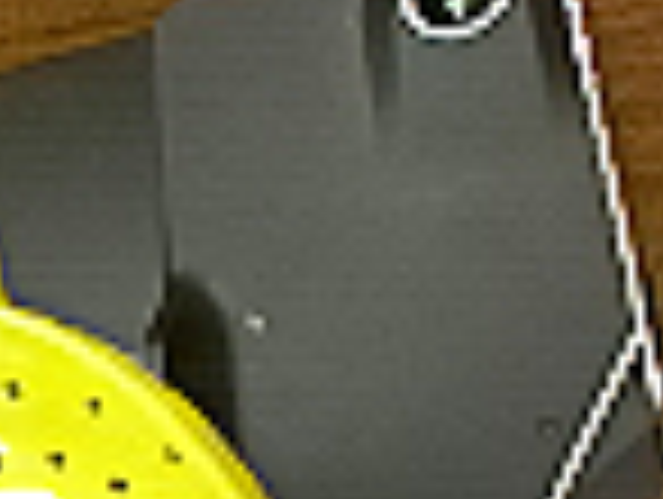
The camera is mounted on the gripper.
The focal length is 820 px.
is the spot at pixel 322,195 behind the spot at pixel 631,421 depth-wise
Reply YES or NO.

YES.

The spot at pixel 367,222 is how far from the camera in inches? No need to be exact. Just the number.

17

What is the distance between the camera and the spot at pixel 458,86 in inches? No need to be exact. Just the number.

18

